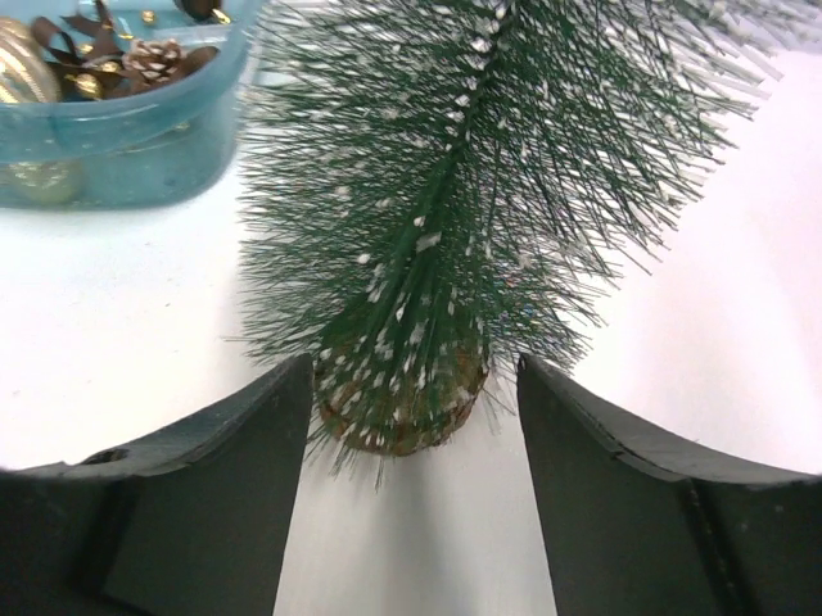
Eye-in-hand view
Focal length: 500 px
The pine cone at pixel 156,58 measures 38mm across.
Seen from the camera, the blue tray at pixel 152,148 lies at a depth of 273mm.
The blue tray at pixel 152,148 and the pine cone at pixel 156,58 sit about 140mm from each other.
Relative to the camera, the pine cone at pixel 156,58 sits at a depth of 364mm.
